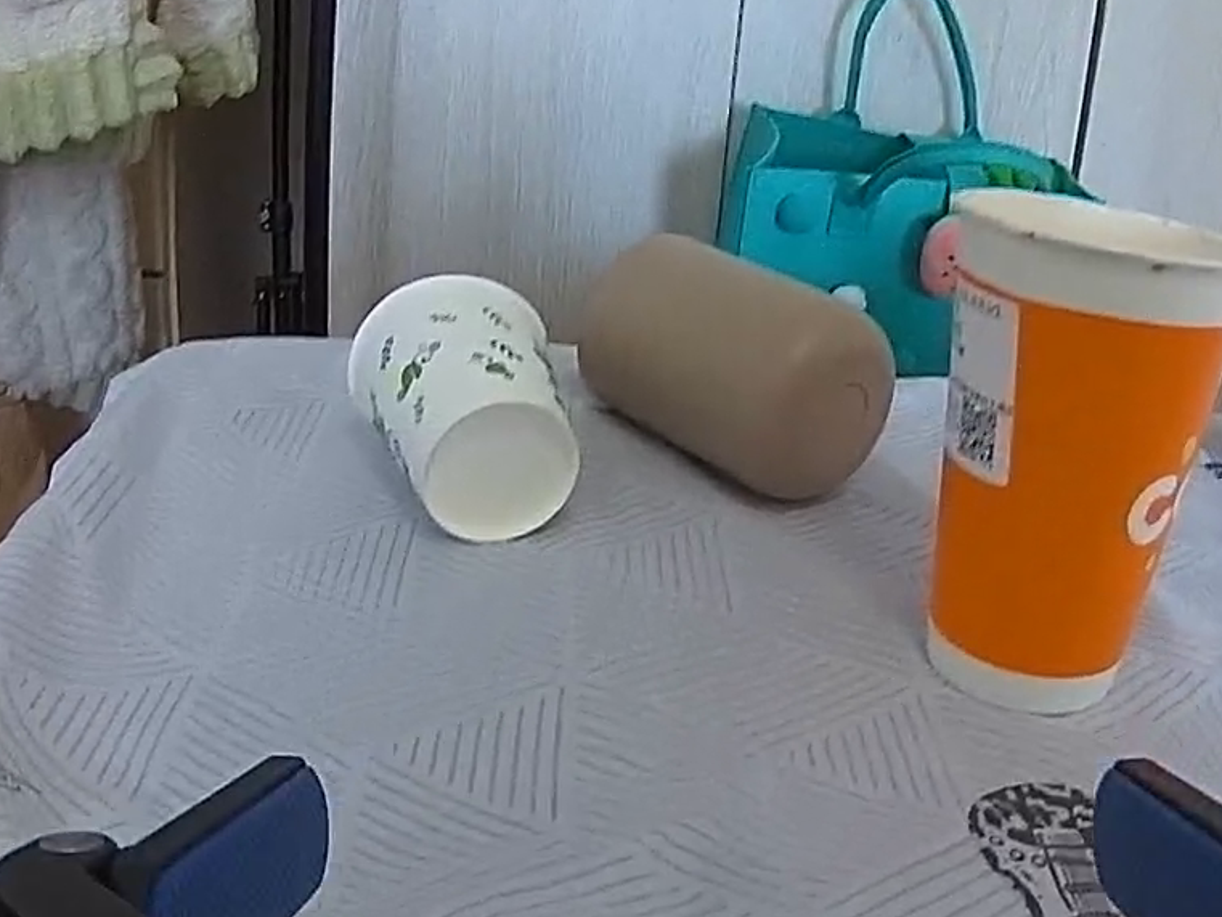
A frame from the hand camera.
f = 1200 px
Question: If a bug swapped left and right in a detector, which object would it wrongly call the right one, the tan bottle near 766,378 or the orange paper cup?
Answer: The tan bottle

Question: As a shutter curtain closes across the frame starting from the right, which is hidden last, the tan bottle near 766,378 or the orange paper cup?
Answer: The tan bottle

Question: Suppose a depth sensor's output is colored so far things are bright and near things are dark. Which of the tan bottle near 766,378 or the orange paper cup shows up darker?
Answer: The orange paper cup

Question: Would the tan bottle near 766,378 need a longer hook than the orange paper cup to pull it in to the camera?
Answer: Yes

